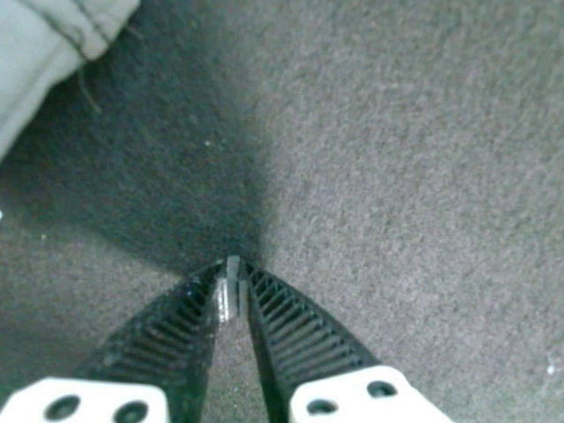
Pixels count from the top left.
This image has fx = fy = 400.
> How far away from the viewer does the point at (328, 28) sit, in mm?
126 mm
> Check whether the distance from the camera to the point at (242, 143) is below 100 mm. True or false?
false
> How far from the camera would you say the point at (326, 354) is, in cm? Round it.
9 cm
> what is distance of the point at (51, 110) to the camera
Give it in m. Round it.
0.13 m
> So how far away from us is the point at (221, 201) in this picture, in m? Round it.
0.14 m
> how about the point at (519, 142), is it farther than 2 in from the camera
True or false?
true
